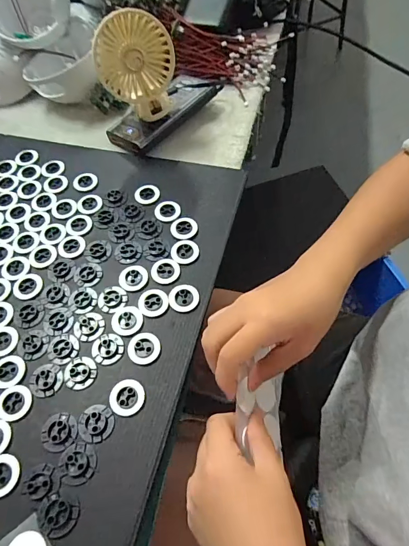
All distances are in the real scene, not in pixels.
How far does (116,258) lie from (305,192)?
2.514 ft

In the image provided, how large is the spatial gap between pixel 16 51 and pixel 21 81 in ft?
0.119

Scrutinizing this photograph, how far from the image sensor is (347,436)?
39.2 centimetres

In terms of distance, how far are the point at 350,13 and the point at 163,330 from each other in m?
2.700

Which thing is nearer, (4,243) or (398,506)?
(398,506)

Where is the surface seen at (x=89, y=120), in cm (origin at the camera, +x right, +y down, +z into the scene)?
(-16.2, -21.5, 51.9)

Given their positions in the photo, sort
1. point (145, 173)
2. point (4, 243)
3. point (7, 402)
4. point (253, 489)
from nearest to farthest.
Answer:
point (253, 489) → point (7, 402) → point (4, 243) → point (145, 173)

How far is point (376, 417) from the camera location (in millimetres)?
309

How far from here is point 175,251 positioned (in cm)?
37.8

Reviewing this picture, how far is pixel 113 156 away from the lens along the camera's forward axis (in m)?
0.470

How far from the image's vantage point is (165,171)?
444 mm

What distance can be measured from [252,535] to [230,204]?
0.306 m

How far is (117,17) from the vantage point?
0.378 metres

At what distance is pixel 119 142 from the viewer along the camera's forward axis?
0.473 metres

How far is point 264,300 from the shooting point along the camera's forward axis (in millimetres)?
267

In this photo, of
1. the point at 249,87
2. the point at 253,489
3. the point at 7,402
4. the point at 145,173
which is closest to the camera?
the point at 253,489

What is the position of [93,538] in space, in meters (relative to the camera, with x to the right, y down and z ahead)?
(-0.076, 0.182, 0.253)

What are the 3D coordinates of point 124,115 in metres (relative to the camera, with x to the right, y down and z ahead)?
(-0.109, -0.213, 0.497)

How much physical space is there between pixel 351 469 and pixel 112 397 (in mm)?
257

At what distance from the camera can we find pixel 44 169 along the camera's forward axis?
1.481 ft

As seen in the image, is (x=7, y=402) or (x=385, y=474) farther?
(x=7, y=402)

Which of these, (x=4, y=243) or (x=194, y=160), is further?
(x=194, y=160)

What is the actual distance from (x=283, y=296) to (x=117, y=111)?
1.260 ft
